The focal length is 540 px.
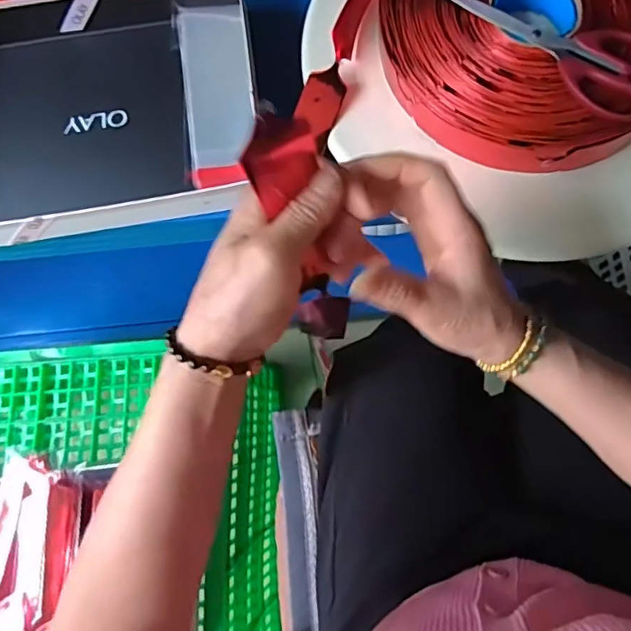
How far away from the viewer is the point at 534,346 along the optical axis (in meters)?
0.29

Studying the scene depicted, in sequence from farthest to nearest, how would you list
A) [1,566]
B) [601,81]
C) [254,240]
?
[1,566]
[601,81]
[254,240]

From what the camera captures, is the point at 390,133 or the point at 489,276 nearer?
the point at 489,276

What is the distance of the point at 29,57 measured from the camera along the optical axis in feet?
1.70

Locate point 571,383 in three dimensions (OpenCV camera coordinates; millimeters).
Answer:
(149, 38, 303)

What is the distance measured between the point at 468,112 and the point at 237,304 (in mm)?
268

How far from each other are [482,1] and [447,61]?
0.07 meters

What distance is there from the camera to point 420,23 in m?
0.43

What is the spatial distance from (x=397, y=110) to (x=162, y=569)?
1.236 feet

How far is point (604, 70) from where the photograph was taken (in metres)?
0.39

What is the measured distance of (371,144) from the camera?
458 millimetres

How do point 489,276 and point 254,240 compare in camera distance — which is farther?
point 489,276

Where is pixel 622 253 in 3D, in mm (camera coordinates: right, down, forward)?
(483, -98, 788)

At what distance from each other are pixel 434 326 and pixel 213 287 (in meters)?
0.12

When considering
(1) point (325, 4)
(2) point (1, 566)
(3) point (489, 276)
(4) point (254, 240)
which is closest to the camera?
(4) point (254, 240)

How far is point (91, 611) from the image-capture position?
303 mm

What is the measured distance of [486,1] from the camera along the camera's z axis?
0.42 meters

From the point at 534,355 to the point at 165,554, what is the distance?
0.22 meters

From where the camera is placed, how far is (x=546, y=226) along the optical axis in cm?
43.8

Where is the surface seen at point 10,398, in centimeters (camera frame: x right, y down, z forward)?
(-36.9, 9.4, 73.2)

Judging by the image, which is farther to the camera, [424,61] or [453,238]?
[424,61]

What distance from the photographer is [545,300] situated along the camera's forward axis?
1.957ft

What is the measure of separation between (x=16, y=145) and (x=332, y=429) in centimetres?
40.6
